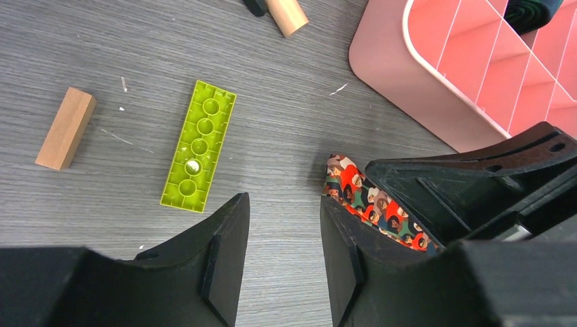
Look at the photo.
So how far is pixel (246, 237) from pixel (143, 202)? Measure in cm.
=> 11.8 cm
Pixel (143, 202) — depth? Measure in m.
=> 0.217 m
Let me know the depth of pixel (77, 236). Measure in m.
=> 0.200 m
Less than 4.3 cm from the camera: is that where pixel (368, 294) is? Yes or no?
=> no
